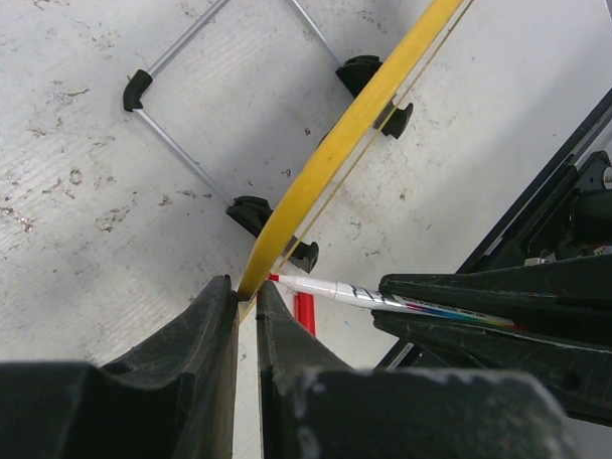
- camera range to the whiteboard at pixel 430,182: 0.407 metres
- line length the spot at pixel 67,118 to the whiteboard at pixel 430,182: 0.300 metres
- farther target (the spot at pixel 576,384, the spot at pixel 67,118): the spot at pixel 67,118
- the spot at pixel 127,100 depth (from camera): 0.252 metres
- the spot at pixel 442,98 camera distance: 0.415 metres
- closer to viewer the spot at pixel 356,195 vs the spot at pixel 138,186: the spot at pixel 138,186
